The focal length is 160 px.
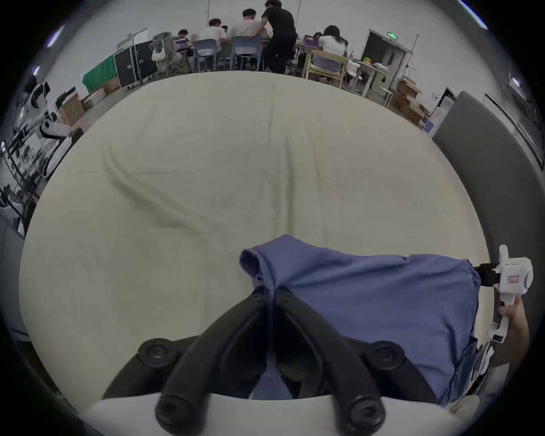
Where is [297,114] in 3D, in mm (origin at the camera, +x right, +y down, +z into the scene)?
(61, -263, 351)

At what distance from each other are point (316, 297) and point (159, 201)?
23.1 cm

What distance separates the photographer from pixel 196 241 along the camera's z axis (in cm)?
17.2

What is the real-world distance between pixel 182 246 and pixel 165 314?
80mm

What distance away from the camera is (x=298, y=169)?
24.7 cm

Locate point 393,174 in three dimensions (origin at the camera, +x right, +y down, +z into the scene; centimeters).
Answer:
(27.7, -10.2, 29.3)

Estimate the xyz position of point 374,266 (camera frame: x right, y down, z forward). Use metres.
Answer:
(0.117, 0.054, 0.157)

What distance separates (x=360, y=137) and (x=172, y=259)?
0.467m

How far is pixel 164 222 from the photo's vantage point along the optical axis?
0.177 meters

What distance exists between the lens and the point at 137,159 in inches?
8.90

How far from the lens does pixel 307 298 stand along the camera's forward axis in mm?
146

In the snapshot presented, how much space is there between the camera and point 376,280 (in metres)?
0.155

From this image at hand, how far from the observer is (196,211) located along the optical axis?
191 millimetres

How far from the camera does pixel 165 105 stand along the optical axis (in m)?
0.354

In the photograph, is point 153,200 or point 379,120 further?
point 379,120

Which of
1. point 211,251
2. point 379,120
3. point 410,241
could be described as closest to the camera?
point 211,251

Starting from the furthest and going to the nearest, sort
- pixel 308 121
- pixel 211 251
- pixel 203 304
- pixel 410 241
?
pixel 308 121 > pixel 410 241 > pixel 211 251 > pixel 203 304

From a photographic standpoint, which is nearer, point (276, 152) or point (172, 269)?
point (172, 269)

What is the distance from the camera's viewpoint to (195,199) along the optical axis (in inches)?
7.82

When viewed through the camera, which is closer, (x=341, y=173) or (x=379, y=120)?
(x=341, y=173)

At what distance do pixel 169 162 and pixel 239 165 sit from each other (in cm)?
12.4

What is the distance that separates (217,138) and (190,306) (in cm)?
27.4

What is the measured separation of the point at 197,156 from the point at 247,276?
0.207 metres
